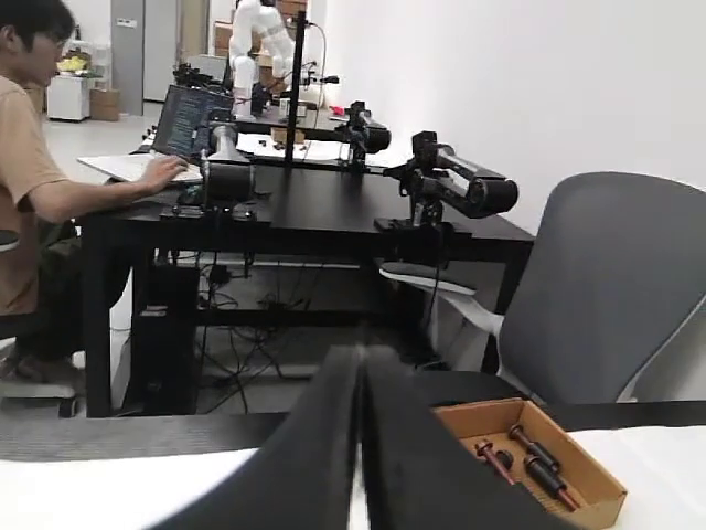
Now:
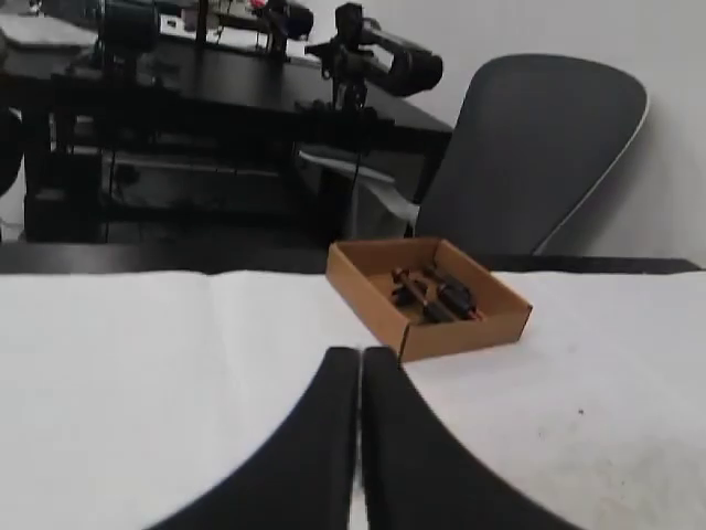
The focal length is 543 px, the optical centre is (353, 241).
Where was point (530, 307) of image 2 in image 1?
[624, 492]
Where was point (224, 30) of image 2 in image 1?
[310, 145]
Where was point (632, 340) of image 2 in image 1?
out of view
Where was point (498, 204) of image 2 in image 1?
[586, 327]
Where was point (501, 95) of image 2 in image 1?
[581, 212]
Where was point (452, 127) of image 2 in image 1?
[534, 236]
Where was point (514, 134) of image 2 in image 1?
[598, 253]
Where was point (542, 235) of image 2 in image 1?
[636, 366]
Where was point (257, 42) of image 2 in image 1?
[339, 155]
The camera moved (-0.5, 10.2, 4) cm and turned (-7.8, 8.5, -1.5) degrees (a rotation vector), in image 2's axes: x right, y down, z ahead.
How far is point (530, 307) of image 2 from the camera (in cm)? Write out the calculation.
Same point in image 1: (624, 492)
Lens distortion: small
Without the rotation = (624, 492) rotated by (7.8, -8.5, 1.5) degrees = (514, 401)
Disparity in y = 401 - 307 = 94 px
Pixels from centre = 401 - 241 = 160 px
Depth = (focal length × move down - pixels from centre × move ahead) / disparity = (543 × 10.2 - 160 × 4) / 94 = (5538.6 - 640) / 94 = 4898.6 / 94 = 52.1 cm
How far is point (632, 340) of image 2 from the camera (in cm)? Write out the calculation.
Same point in image 1: out of view, so can't triangulate
Depth ≈ 59.4 cm
